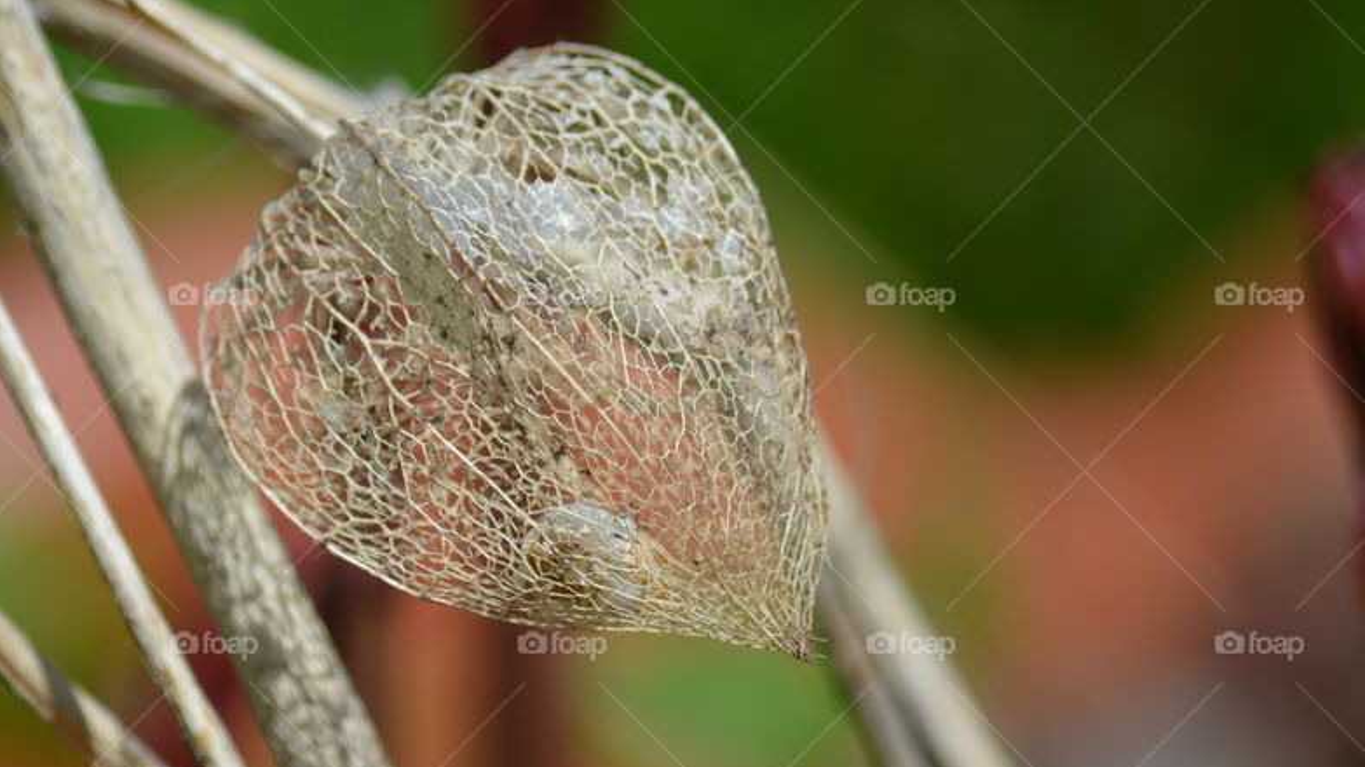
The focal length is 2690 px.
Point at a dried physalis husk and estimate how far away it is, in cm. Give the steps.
Position in the image: (532, 359)
Edge pixels: (302, 182), (814, 574)
Size in pixels = sqrt((814 - 302)^2 + (574 - 182)^2) = 645 px
Real size ≈ 3.4 cm
Depth = focal length * real size / size in pixels = 2690 * 3.4 / 645 = 14.2 cm
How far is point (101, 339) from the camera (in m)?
0.144
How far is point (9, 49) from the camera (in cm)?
14.7
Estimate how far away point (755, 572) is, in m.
0.140
